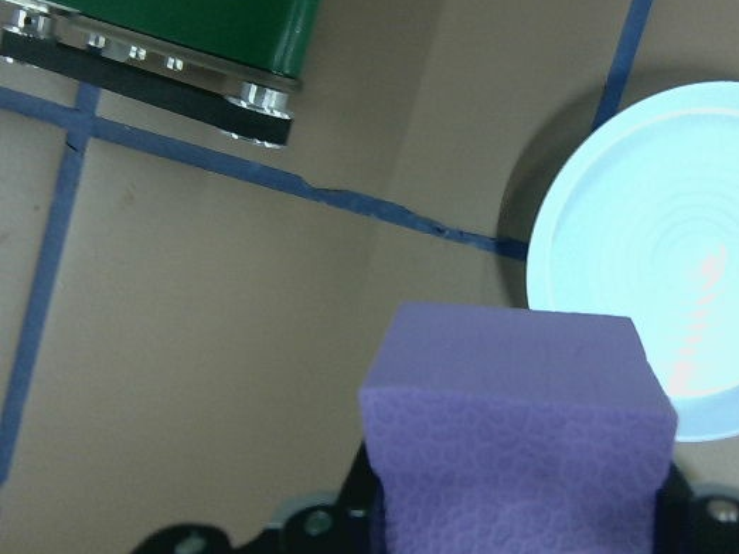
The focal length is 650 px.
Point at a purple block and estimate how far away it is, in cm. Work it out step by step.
Pixel: (520, 427)
Opposite edges: (365, 428), (674, 428)
Apparent size = 674 − 365 = 309 px
Real size ≈ 5.9 cm
Depth = focal length × real size ÷ apparent size = 650 × 5.9 ÷ 309 = 12.4 cm
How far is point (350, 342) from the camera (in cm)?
33.6
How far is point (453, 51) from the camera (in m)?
0.316
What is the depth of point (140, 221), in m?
0.317
